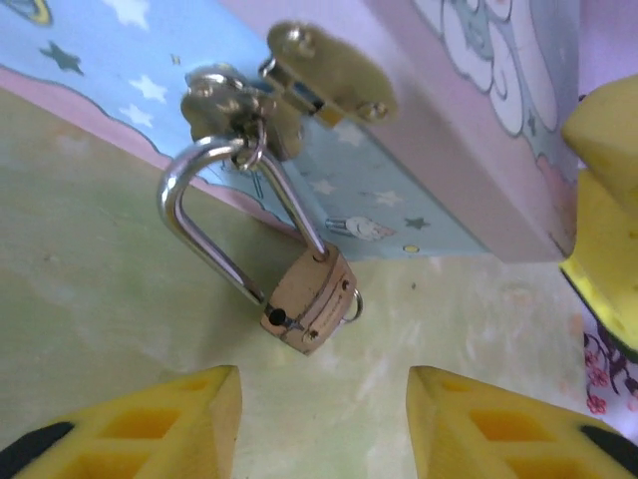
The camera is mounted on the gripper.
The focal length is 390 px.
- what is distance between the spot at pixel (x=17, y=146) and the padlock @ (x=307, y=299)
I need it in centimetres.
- Around 7 centimetres, point to point.
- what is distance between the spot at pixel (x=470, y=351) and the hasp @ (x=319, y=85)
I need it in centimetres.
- Around 20 centimetres, point to point.
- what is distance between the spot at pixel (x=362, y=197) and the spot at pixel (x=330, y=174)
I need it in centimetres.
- Around 1 centimetre, point to point.
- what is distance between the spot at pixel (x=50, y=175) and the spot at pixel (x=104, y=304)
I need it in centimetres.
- Around 3 centimetres, point to point.
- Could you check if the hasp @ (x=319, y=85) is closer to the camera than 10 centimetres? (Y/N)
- Y.
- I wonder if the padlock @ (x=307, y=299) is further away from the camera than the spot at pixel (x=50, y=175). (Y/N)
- Y.
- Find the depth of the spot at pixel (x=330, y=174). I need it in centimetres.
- I'd say 9 centimetres.
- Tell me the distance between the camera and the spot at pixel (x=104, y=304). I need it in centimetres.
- Maybe 9 centimetres.
